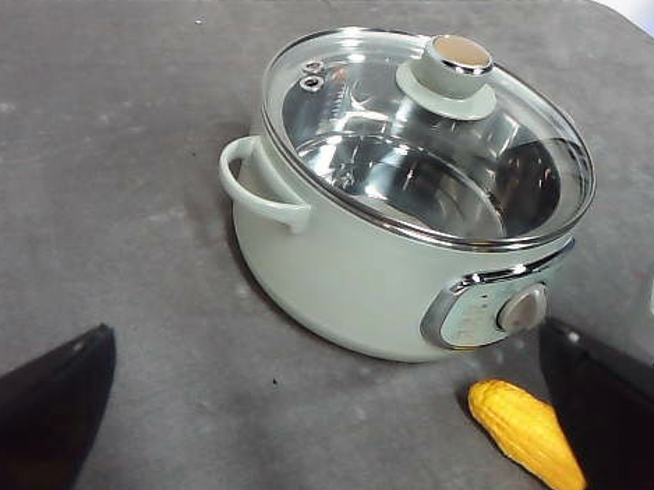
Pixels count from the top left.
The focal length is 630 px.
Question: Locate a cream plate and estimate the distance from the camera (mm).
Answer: no cream plate in view

Question: What's the distance between the point at [571, 293] and the point at [445, 451], in mm?
Answer: approximately 212 millimeters

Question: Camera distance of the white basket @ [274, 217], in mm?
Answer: can't see any white basket

Question: Do you have the pot in sight?
Answer: yes

